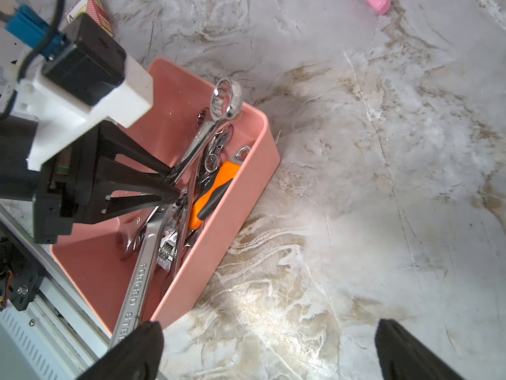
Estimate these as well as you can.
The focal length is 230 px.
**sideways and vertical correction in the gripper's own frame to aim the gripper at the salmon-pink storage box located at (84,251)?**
left 0.219m and down 0.079m

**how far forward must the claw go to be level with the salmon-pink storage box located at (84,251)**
approximately 0.150m

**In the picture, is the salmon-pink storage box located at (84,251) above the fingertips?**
yes

